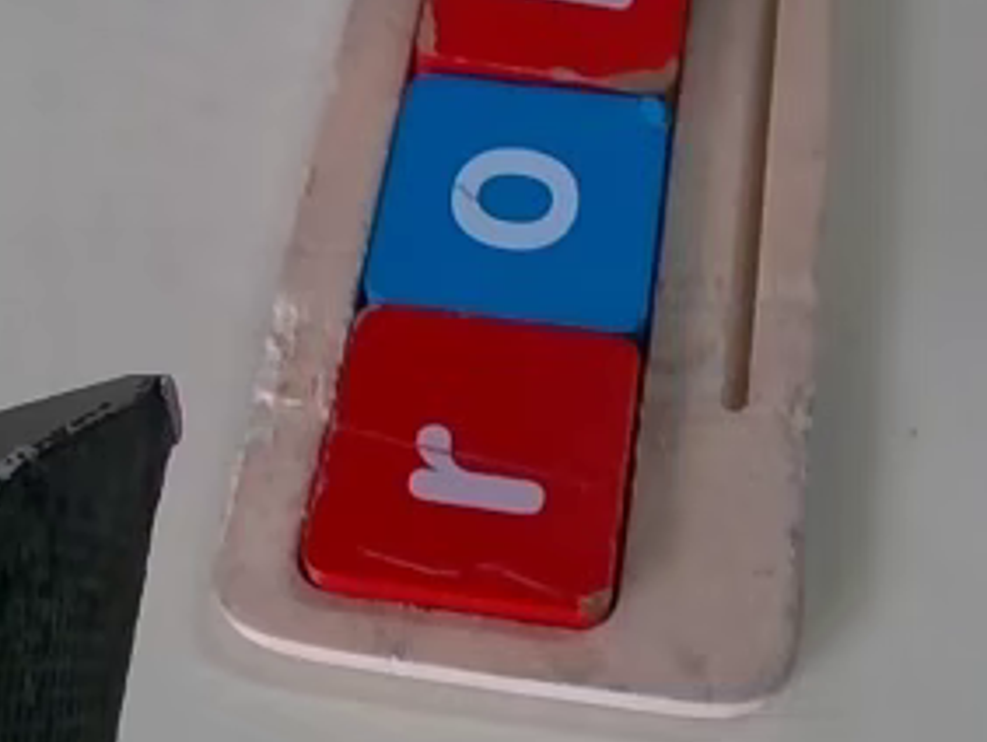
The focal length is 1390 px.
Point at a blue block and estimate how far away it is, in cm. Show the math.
Position in the image: (519, 204)
Edge pixels: (387, 184), (658, 218)
Size in pixels = √((658 - 387)² + (218 - 184)²) = 273 px
Real size ≈ 3.0 cm
Distance from the camera = focal length · real size / size in pixels = 1390 · 3.0 / 273 = 15.3 cm
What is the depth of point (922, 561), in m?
0.15
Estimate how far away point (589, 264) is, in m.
0.15
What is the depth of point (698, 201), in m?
0.16
